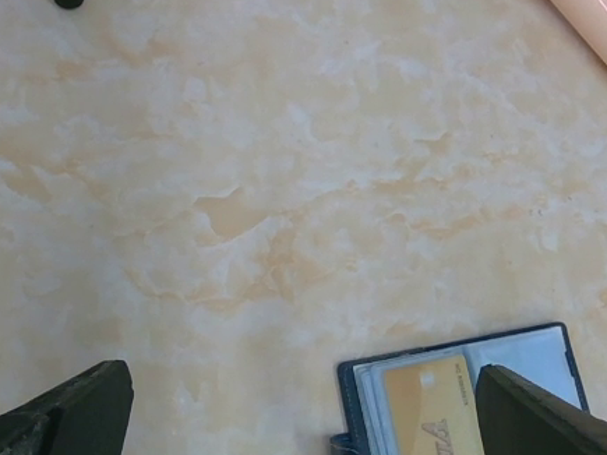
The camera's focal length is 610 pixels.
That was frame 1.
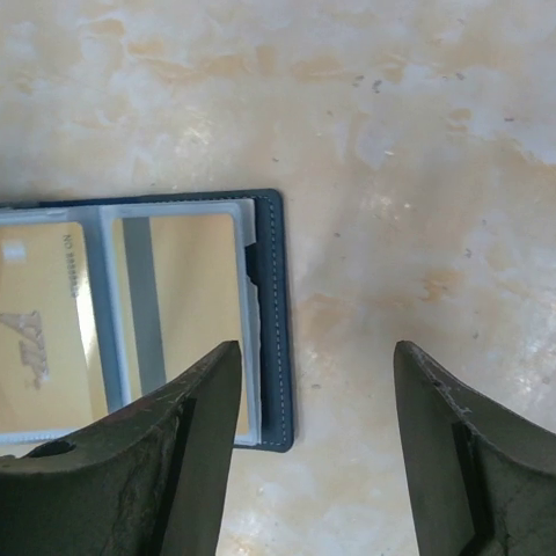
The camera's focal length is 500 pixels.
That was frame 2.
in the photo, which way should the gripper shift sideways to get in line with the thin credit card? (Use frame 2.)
left
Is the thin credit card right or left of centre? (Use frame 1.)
right
